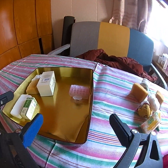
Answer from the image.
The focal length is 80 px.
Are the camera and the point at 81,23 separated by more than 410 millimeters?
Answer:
Yes
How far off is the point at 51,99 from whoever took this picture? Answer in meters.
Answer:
That's 0.258 meters.
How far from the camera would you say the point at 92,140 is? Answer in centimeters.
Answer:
Around 16.2 centimeters.
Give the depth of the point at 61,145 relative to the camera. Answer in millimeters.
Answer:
Roughly 146 millimeters from the viewpoint.
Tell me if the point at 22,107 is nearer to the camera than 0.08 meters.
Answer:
No
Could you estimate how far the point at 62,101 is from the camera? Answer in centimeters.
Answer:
25.7 centimeters.
